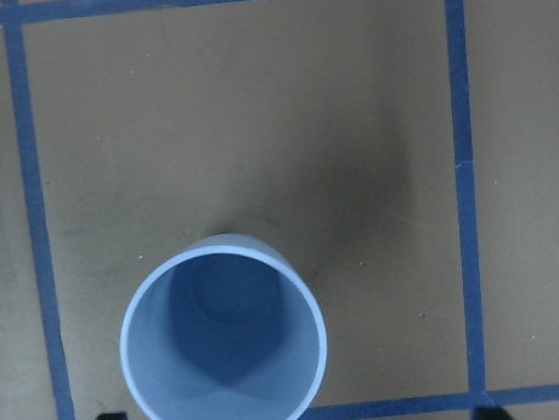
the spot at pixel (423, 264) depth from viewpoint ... 31.9 centimeters
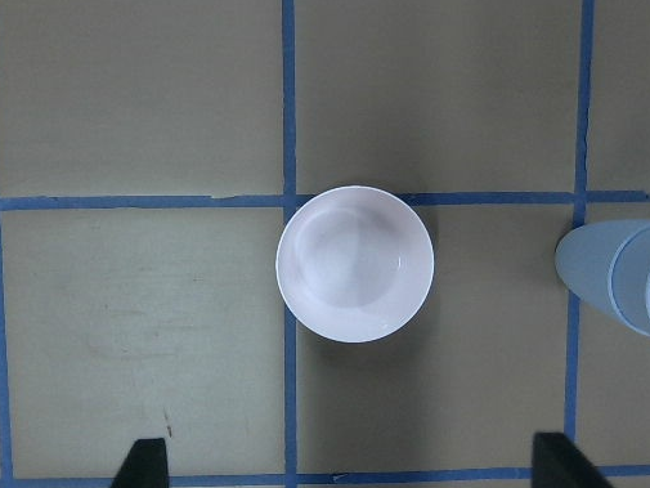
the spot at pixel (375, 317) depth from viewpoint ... 48.1 centimeters
